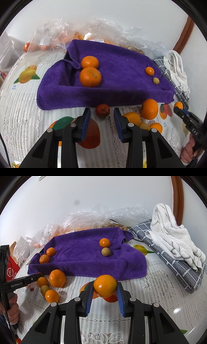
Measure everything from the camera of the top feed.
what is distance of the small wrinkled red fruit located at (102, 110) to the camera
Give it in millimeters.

116 mm

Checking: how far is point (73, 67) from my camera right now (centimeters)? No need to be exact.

15 cm

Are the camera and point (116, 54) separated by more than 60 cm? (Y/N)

N

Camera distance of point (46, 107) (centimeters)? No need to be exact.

10 cm

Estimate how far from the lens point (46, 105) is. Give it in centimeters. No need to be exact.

10 cm

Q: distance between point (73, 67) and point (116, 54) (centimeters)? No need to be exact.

18 cm

